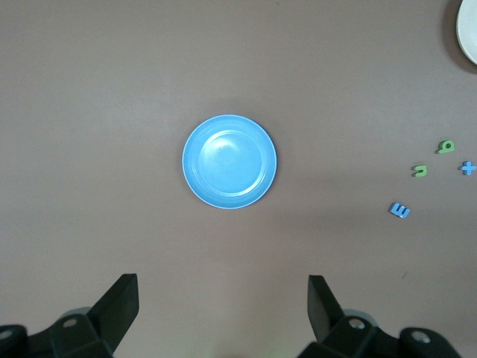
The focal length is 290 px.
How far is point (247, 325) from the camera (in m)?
0.690
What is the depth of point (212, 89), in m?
0.618
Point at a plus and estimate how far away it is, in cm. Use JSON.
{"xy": [466, 168], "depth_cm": 61.3}
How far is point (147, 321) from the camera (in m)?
0.699
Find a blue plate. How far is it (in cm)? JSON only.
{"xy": [229, 156], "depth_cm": 63.0}
